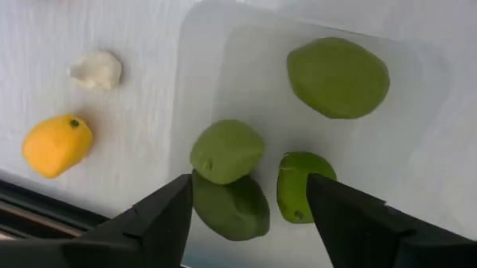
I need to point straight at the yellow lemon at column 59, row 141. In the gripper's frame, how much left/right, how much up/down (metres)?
left 0.162 metres, then down 0.021 metres
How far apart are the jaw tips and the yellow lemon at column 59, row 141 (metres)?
0.204 metres
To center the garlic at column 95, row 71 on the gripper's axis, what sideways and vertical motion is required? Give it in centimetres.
left 12.1 centimetres, then up 4.0 centimetres
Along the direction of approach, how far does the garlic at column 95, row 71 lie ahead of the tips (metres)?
0.128 metres
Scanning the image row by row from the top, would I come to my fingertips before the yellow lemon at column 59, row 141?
no
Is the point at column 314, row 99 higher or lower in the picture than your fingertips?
higher
